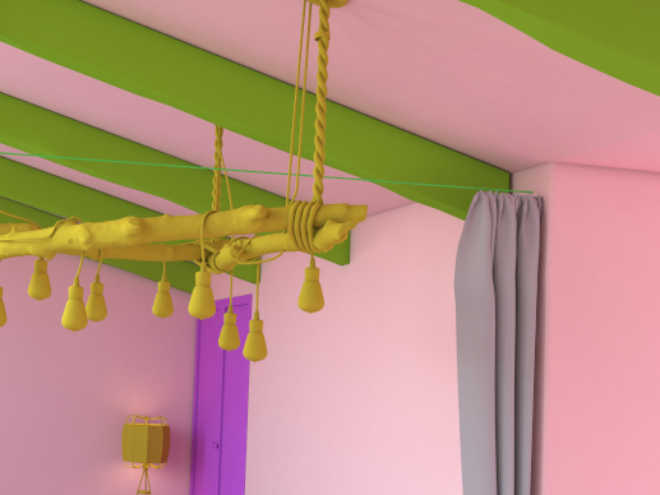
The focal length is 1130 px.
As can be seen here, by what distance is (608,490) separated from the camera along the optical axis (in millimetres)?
5419

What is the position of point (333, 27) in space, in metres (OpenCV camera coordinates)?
(0.01, -0.87, 4.61)

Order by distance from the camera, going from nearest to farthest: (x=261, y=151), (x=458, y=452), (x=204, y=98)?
(x=204, y=98) → (x=458, y=452) → (x=261, y=151)

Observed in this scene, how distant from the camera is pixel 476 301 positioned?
5370 millimetres

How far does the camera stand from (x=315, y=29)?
468 centimetres

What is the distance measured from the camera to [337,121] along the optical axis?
543 centimetres

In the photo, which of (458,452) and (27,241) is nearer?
(27,241)

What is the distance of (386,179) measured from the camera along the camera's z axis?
5.50 m

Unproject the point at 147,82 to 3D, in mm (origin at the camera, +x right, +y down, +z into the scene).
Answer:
(-821, -744, 5096)

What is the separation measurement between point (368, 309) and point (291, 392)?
4.72ft

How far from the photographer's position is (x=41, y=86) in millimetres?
6463

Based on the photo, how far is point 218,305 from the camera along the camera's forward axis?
10.3 meters

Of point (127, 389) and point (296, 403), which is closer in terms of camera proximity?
point (296, 403)

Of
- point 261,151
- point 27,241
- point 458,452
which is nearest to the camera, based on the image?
point 27,241

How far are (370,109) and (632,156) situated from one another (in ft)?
3.90

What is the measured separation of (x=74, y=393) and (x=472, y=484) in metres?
5.96

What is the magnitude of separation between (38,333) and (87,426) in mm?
994

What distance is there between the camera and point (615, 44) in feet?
11.7

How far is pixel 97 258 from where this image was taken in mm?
5002

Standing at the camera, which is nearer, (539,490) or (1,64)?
(539,490)

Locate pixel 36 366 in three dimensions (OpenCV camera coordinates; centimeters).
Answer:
(-273, 111, 1031)

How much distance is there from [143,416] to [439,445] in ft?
15.8

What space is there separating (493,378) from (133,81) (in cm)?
214
